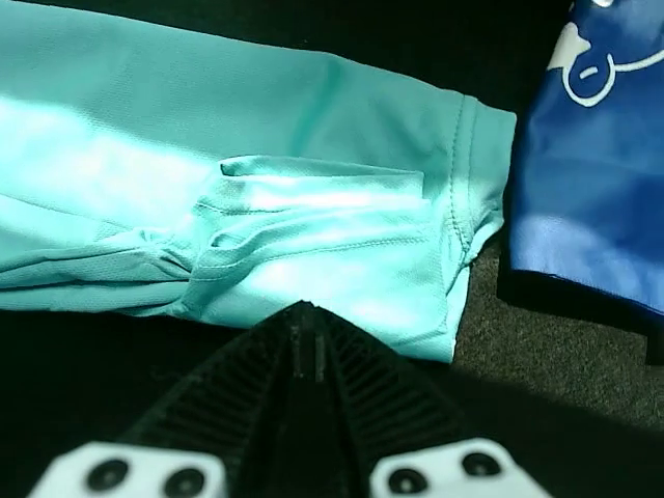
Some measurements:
Which is more close to camera, point (x=365, y=469) or point (x=284, y=142)?
point (x=365, y=469)

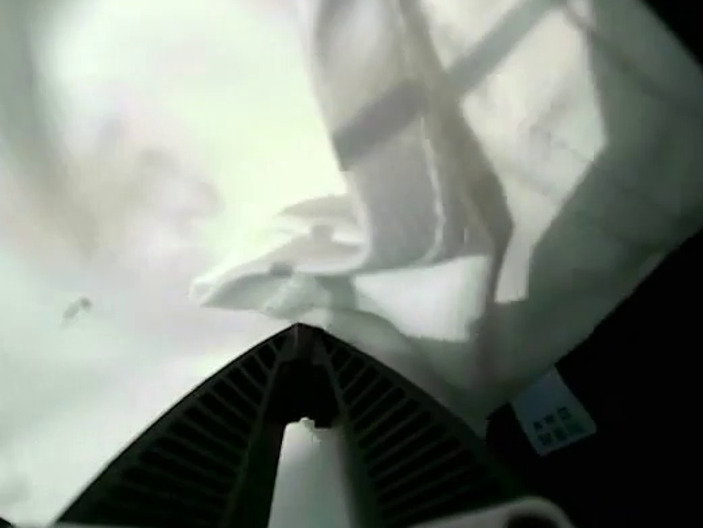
Which is more close to camera, the small white tag at pixel (x=553, y=417) or point (x=374, y=87)?
point (x=374, y=87)

